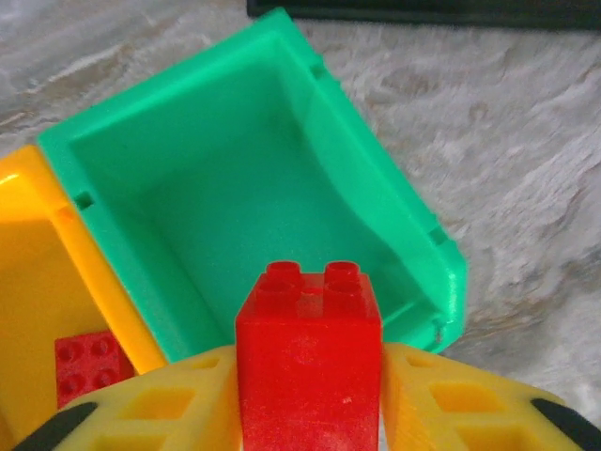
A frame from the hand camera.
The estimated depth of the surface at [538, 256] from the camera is 24 centimetres.
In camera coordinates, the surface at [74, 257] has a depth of 14 centimetres.
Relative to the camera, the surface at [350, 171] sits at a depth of 18 centimetres.
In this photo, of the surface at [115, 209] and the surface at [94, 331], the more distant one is the surface at [94, 331].
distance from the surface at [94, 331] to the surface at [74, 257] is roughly 8 centimetres
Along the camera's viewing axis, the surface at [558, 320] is 23 centimetres out.
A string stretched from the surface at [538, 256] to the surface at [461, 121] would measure 10 centimetres.
